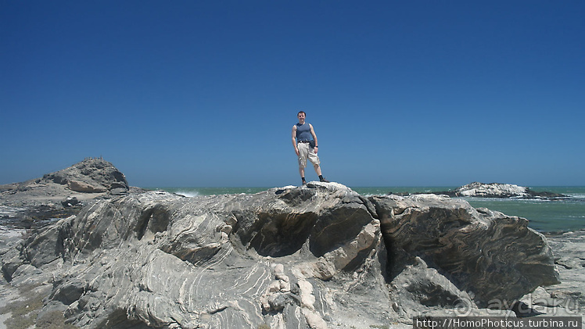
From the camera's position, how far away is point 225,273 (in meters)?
6.90

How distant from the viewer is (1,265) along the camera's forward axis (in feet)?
36.1

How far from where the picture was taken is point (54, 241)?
1070 centimetres

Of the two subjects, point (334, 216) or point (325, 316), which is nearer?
point (325, 316)

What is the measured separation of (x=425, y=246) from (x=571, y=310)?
164 inches

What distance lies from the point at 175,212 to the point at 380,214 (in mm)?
4986

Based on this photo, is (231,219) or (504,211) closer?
(231,219)

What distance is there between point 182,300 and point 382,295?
13.1 ft

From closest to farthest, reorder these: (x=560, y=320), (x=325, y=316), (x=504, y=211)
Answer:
1. (x=325, y=316)
2. (x=560, y=320)
3. (x=504, y=211)

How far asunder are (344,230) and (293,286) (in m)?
1.79

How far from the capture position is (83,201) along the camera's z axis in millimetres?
38312

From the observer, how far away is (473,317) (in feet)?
21.5

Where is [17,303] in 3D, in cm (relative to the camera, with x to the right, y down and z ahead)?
(-655, 332, 799)

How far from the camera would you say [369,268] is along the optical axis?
24.0ft

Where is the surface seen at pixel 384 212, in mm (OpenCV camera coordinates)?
(2070, 1092, 7555)

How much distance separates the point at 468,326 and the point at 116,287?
6.90 m

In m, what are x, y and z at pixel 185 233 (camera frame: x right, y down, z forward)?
(-2.30, 1.48, 7.23)

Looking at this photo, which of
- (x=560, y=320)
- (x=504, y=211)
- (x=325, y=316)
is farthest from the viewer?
(x=504, y=211)

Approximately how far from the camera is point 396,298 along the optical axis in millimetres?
7191

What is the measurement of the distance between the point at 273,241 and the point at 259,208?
2.95ft

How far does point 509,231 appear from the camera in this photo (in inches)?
310

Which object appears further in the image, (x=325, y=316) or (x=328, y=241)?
(x=328, y=241)

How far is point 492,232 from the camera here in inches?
303
